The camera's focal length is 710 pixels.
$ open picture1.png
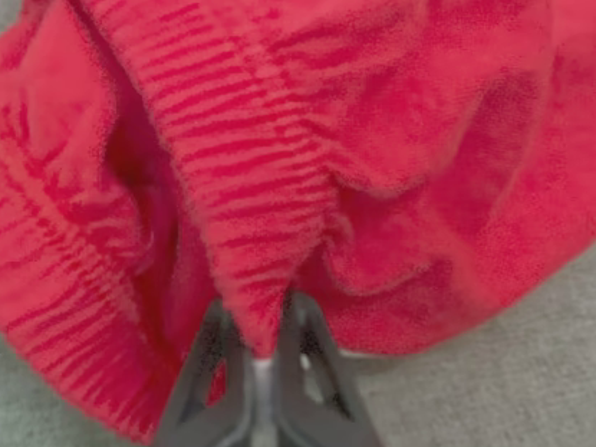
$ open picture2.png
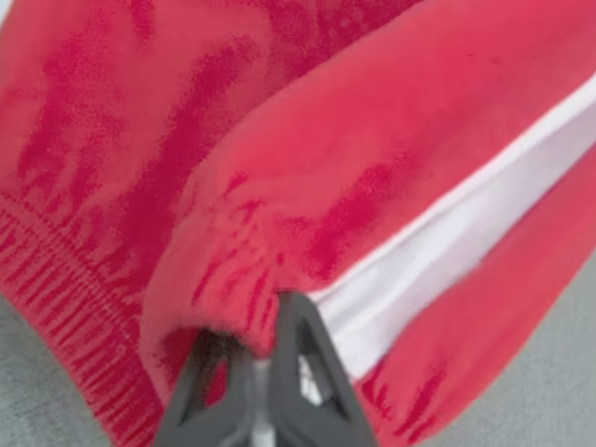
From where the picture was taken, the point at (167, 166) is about 7.4 inches away.
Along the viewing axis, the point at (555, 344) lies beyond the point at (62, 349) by 6.1 inches.
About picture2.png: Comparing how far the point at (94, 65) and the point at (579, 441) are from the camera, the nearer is the point at (94, 65).
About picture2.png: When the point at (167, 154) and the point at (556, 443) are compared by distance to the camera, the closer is the point at (167, 154).
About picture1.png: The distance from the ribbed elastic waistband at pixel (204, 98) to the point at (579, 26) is 3.2 inches.
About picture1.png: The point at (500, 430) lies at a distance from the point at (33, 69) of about 3.9 inches.
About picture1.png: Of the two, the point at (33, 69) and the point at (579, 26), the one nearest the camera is the point at (33, 69).
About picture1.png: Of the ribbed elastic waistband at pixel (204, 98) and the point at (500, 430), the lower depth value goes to the ribbed elastic waistband at pixel (204, 98).
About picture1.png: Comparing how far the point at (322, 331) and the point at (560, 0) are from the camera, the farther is the point at (560, 0).
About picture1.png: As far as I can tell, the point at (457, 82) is 4.1 inches from the camera.
